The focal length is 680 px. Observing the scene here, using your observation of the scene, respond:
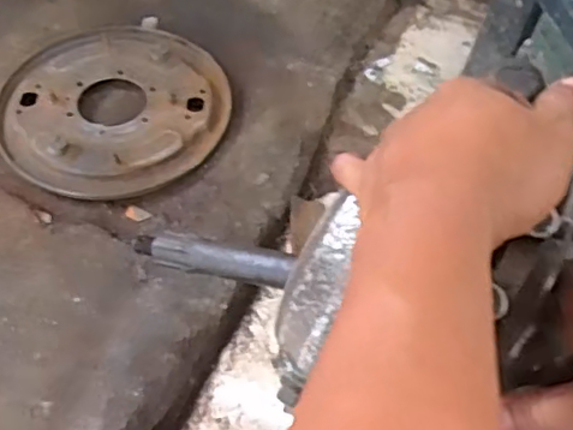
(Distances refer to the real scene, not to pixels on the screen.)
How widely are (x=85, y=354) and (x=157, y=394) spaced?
85 mm

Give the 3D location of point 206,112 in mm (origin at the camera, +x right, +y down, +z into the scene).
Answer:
(-102, -129, 853)

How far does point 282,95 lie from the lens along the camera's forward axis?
88.6 centimetres

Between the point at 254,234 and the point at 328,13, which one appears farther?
the point at 328,13

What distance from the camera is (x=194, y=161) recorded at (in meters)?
0.815

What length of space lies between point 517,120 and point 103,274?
52.5 centimetres

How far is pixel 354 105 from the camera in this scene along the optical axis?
92.9 cm

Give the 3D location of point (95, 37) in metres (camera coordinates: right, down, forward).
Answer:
(-0.254, -0.236, 0.889)

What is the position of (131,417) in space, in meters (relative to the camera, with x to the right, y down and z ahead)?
(-0.147, 0.192, 0.629)

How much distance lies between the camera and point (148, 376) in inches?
25.78

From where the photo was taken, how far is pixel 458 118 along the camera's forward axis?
298mm

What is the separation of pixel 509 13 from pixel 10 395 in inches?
27.64

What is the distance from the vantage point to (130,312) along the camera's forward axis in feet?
2.263

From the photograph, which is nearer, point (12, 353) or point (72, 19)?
point (12, 353)

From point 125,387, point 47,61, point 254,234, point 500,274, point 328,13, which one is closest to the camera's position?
point 500,274

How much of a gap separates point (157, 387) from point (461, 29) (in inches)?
27.21

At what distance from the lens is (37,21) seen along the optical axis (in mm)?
931

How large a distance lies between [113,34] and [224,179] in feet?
0.873

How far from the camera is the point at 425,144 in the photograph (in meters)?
0.296

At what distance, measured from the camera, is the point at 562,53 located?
75.6 cm

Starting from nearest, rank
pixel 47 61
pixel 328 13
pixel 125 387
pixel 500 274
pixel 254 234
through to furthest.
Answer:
1. pixel 500 274
2. pixel 125 387
3. pixel 254 234
4. pixel 47 61
5. pixel 328 13

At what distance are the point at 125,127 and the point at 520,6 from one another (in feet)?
1.584
